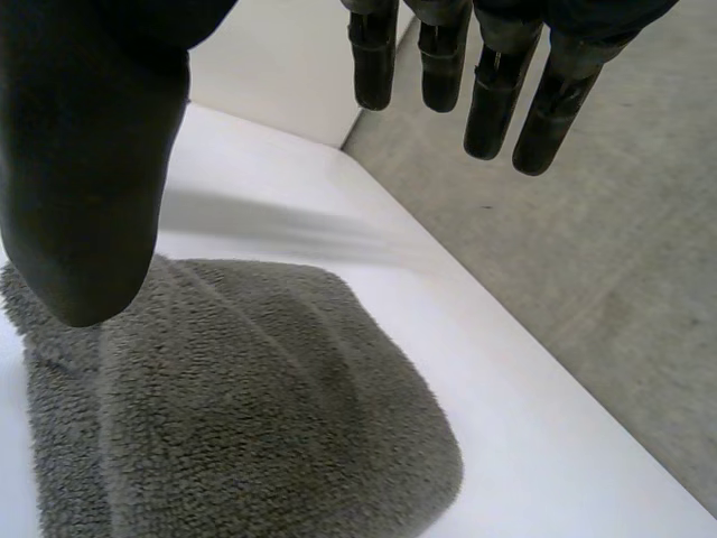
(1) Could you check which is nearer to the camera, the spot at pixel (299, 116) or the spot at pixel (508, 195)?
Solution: spot at pixel (508, 195)
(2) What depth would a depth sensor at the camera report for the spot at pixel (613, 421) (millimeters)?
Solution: 554
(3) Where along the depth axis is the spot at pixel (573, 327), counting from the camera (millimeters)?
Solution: 610
